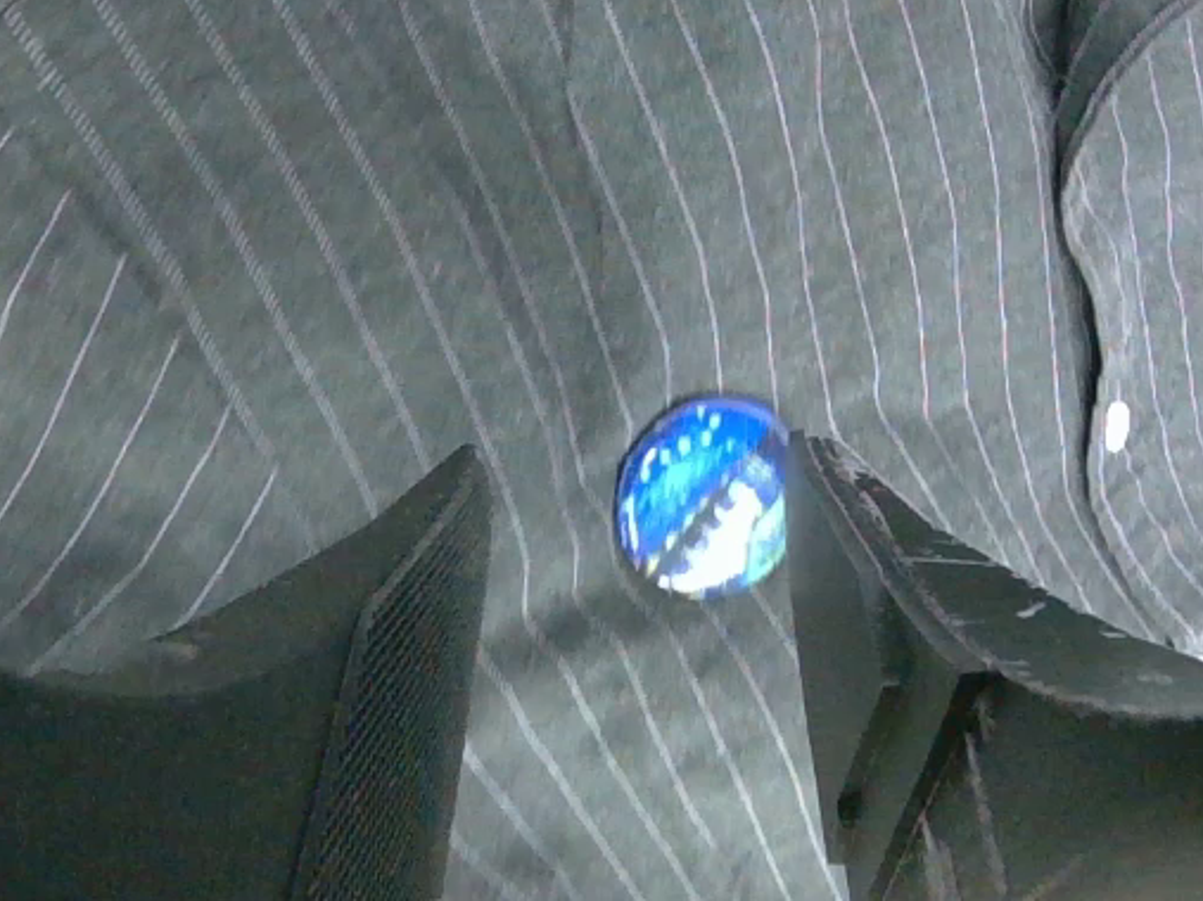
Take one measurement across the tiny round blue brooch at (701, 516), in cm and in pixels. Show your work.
Physical size ≈ 4.5 cm
Edges: (701, 397), (701, 596)
Size in pixels = 596 - 397 = 199 px
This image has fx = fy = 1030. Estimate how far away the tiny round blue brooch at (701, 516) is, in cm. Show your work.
Distance from the camera = focal length × physical size / size in pixels = 1030 × 4.5 / 199 = 23.3 cm
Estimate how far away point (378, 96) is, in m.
0.18
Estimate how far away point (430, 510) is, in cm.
11.0
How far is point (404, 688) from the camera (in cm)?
9.3
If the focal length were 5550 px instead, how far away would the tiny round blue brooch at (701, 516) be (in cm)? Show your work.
Distance from the camera = focal length × physical size / size in pixels = 5550 × 4.5 / 199 = 125.5 cm
